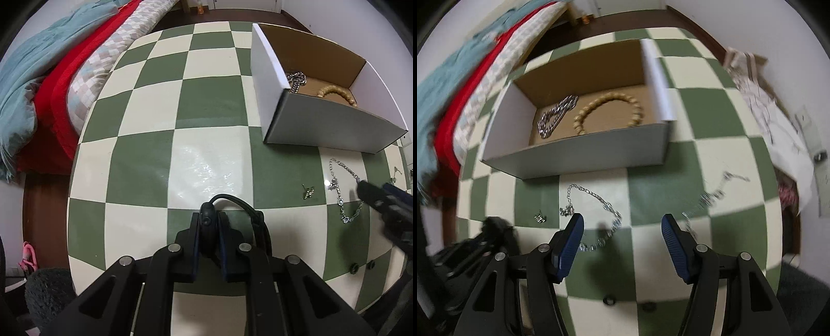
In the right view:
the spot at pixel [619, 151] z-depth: 123 millimetres.
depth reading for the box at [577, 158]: 129 millimetres.
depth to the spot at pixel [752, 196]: 127 millimetres.
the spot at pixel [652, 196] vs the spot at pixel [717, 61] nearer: The spot at pixel [652, 196].
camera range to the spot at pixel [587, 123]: 182 millimetres.
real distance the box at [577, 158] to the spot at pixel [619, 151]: 36 millimetres.
